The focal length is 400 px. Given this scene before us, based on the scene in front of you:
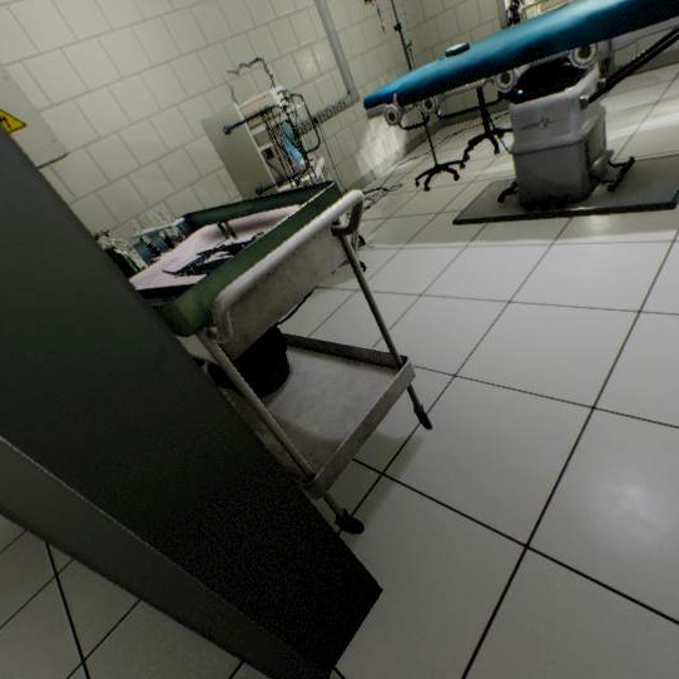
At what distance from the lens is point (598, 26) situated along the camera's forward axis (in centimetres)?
156

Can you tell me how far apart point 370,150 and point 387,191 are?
842 millimetres

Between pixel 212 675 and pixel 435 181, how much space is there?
3.67 m

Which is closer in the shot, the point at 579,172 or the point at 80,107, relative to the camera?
the point at 579,172

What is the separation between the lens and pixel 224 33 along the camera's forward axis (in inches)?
129

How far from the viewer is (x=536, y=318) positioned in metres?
1.65

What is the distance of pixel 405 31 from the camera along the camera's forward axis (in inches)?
179

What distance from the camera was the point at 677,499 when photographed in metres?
0.93

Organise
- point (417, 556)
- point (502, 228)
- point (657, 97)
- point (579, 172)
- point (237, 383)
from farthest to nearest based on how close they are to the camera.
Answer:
point (657, 97), point (502, 228), point (579, 172), point (417, 556), point (237, 383)

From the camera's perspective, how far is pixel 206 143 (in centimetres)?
329

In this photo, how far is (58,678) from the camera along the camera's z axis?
1273mm

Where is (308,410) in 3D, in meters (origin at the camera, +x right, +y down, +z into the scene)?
(-0.11, 0.25, 1.41)

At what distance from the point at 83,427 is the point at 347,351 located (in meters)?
1.05

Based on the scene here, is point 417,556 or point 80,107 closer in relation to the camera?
point 417,556

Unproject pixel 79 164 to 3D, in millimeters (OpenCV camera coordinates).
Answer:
(-1715, -1153, 2770)

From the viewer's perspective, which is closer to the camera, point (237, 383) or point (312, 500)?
point (237, 383)

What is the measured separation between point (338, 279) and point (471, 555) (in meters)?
2.05

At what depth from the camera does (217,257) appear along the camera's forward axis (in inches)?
44.3

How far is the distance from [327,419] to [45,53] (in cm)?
295

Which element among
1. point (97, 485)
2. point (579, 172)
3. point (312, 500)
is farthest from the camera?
point (579, 172)

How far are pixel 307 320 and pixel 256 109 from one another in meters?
1.19

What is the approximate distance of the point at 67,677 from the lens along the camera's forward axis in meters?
1.26

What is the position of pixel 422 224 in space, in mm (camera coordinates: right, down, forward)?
(617, -838, 2949)
